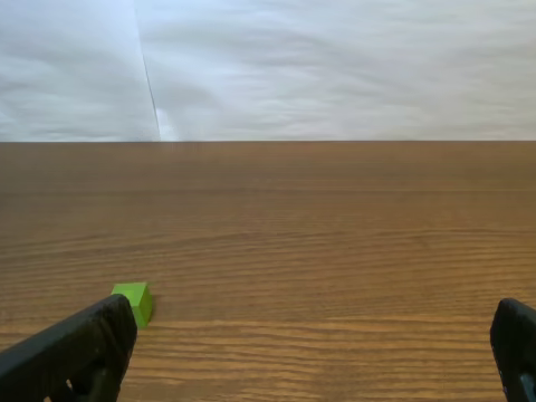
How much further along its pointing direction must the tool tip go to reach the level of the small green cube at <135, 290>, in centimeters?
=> about 15.6 centimeters
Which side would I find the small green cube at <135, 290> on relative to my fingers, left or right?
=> left
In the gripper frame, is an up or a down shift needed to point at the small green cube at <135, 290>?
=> down
